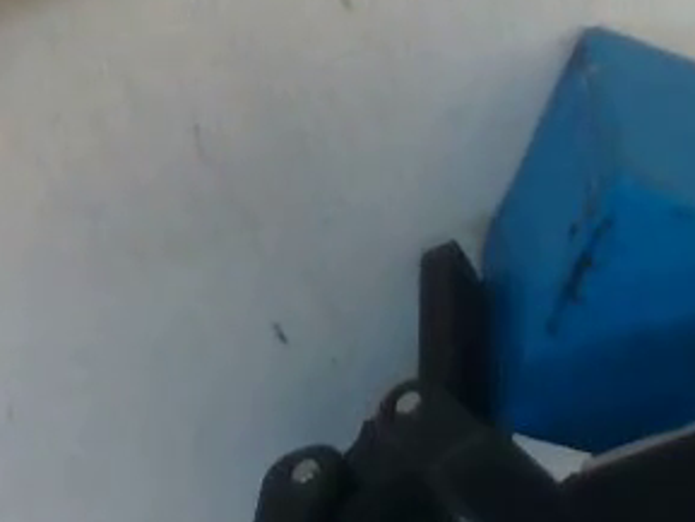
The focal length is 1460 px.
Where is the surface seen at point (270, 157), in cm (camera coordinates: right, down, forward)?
(-1.3, -1.8, 26.0)

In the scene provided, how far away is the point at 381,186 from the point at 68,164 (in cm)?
5.4

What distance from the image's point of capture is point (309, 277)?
0.900ft

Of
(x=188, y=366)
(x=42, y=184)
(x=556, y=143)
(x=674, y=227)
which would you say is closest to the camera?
(x=674, y=227)

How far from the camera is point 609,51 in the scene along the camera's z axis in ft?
0.774

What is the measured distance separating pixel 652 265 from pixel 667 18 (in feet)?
0.174

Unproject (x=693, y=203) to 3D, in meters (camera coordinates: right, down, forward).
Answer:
(0.049, -0.008, 0.204)

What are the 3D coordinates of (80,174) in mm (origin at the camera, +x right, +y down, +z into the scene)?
(-46, -15, 264)

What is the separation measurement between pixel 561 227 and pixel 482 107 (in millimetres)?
40

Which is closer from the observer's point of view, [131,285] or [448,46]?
[448,46]

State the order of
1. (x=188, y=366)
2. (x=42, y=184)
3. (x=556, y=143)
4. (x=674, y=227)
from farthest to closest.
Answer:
(x=188, y=366), (x=42, y=184), (x=556, y=143), (x=674, y=227)

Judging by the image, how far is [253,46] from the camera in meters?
0.249

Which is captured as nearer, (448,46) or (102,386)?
(448,46)

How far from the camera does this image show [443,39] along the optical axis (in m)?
0.246

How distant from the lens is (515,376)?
0.223 metres

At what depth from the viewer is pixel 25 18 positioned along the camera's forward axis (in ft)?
0.814

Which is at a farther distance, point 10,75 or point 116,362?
point 116,362

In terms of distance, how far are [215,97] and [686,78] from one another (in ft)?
0.258

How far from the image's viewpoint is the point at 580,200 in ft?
0.700

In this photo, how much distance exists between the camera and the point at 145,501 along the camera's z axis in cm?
30.8

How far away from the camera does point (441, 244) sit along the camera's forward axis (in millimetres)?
269

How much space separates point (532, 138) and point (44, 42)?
8.3cm

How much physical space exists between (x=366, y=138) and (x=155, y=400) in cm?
7.3
